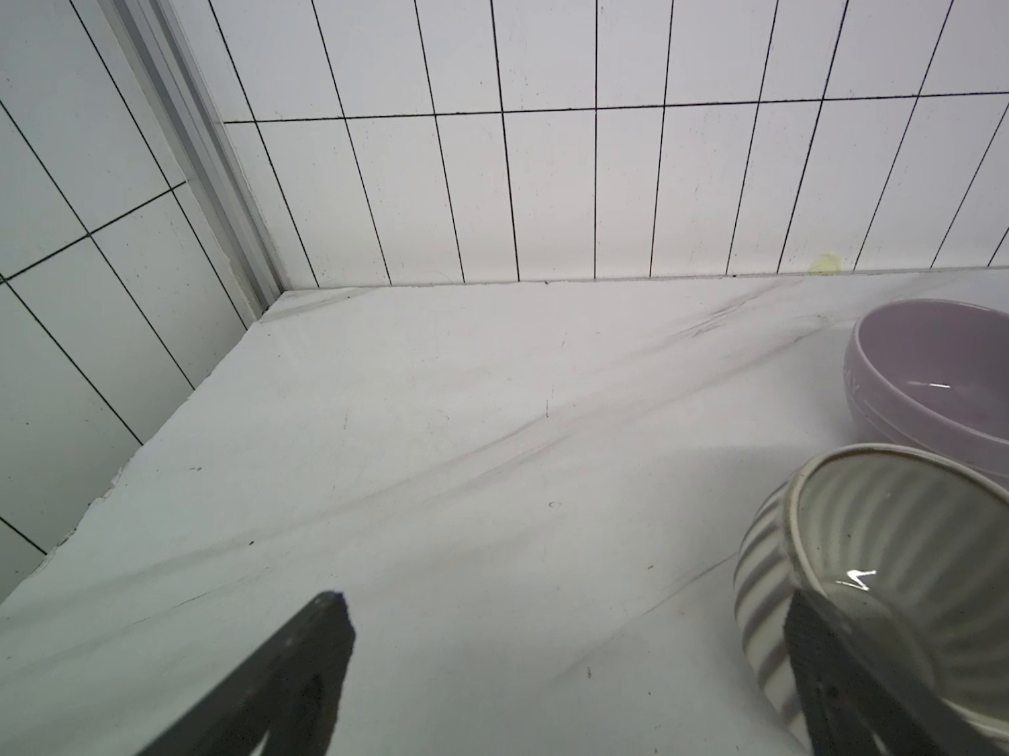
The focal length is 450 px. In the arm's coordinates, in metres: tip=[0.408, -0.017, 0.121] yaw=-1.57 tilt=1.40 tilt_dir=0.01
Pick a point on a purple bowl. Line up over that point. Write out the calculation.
Purple bowl: pixel (967, 382)
Where the gripper would land: below the image
Offset right in the image ≈ 0.236 m
Offset up in the image ≈ 0.157 m
Image right, in the arm's axes = (cos(yaw), sin(yaw)) = (cos(-1.57), sin(-1.57)) = (0.001, -1.000)
Image up, in the arm's axes = (-sin(yaw), cos(yaw)) = (1.000, 0.001)
Move = offset right × image right + offset up × image up = 0.236 × (0.001, -1.000) + 0.157 × (1.000, 0.001) = (0.157, -0.236) m
Goal = tip + move = (0.408, -0.017) + (0.157, -0.236) = (0.565, -0.253) m
Distance to move = √(0.157² + (-0.236)²) = 0.283 m
Lined up before the move (within 0.02 m)? 0.283 ≥ 0.02, so no
